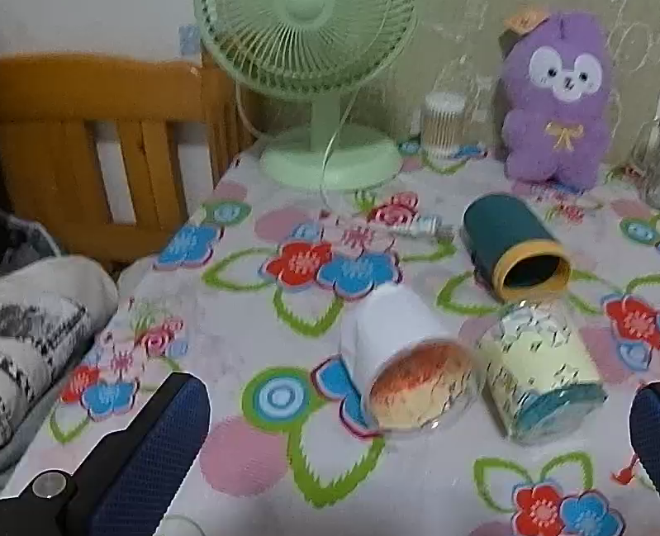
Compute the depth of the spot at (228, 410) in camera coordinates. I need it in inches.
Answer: 12.8 inches
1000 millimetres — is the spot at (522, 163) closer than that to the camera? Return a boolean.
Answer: true
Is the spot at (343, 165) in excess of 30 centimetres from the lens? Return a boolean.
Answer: true
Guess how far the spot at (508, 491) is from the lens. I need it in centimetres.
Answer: 26.6 centimetres
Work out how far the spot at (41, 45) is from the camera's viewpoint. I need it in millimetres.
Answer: 700 millimetres
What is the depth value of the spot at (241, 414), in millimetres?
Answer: 322 millimetres
